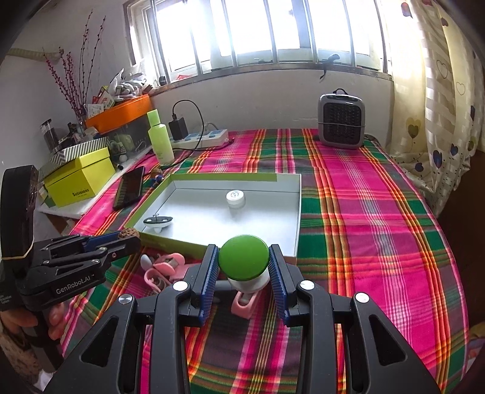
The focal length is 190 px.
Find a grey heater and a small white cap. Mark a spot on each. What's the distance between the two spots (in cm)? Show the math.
Grey heater: at (341, 112), depth ~ 34.3 cm
Small white cap: at (236, 200), depth ~ 27.2 cm
Gap in the image plane ~ 30.9 cm
Depth gap = 34.3 - 27.2 = 7.1 cm
Distance = sqrt(gap in the image plane**2 + depth gap**2) = sqrt(30.9**2 + 7.1**2) = 31.7 cm
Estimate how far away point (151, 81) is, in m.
0.561
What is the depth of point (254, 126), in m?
0.641
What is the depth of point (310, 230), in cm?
23.0
